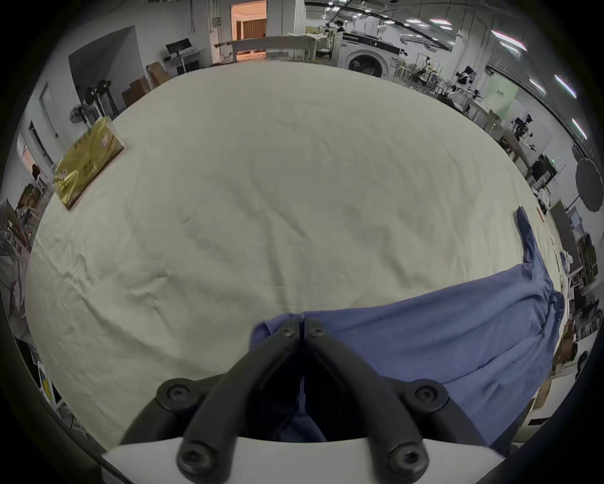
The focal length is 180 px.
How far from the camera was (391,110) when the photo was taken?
281mm

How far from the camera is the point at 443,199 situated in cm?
16.8

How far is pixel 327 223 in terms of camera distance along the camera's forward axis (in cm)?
14.0

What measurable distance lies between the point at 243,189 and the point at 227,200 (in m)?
0.016

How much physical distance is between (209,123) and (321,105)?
0.599 feet

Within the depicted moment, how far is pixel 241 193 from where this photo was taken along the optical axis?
142 mm

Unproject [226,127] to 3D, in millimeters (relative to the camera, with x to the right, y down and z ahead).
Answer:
(-101, -152, 191)

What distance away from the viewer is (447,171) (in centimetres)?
19.8

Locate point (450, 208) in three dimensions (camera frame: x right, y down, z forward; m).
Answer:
(0.178, -0.041, 0.163)

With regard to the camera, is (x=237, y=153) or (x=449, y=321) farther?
(x=237, y=153)

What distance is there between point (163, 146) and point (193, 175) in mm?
107

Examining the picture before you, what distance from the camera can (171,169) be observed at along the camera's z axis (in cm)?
15.1

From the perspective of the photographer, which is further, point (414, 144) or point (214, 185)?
point (414, 144)

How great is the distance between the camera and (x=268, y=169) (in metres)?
0.157

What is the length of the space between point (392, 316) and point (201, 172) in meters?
0.215

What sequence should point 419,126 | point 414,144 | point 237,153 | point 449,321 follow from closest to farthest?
point 449,321, point 237,153, point 414,144, point 419,126

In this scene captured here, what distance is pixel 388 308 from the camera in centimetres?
12.0

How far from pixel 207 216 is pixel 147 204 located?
0.076 m

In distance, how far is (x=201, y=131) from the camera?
0.617ft

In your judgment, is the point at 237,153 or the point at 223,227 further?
the point at 237,153

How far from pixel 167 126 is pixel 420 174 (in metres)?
0.394

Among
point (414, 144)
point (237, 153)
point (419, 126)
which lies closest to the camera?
point (237, 153)

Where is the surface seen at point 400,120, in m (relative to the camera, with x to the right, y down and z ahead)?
(0.193, -0.239, 0.261)
